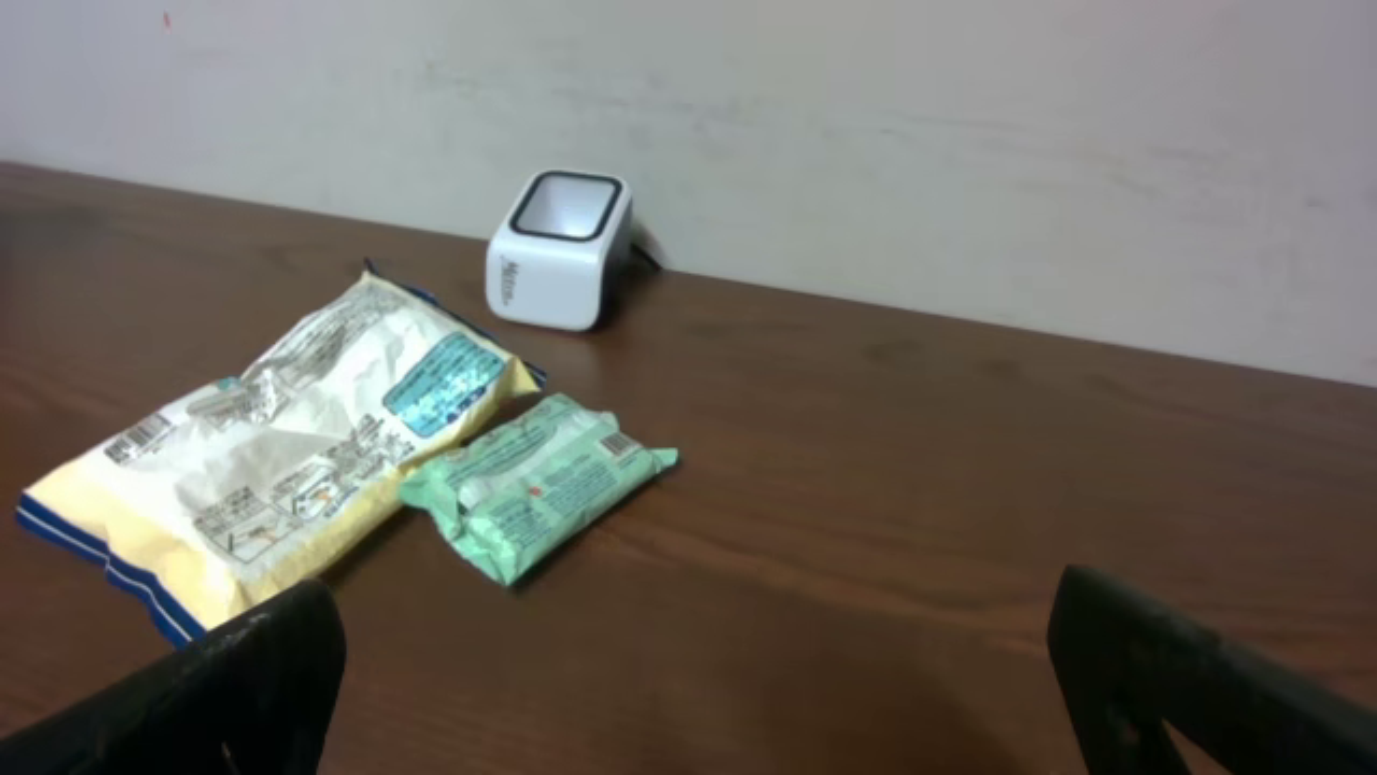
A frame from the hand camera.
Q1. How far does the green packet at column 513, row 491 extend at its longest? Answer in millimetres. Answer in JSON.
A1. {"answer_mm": 106}

